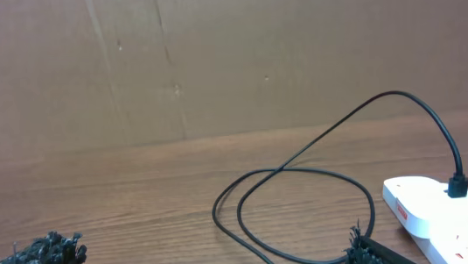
Along where the gripper points, the separation between its tips and the connector at (458, 180) is 15.7 cm.
Compared with the fingertips, the connector at (458, 180) sits off to the side by 23.0 cm to the right.
